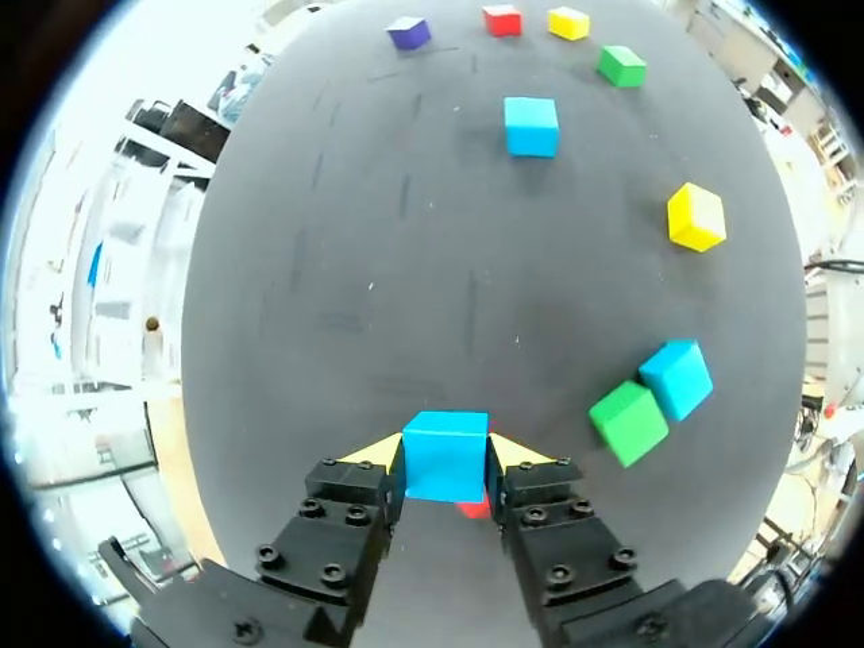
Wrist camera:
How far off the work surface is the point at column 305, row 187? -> about 0.0 inches
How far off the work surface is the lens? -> about 6.2 inches
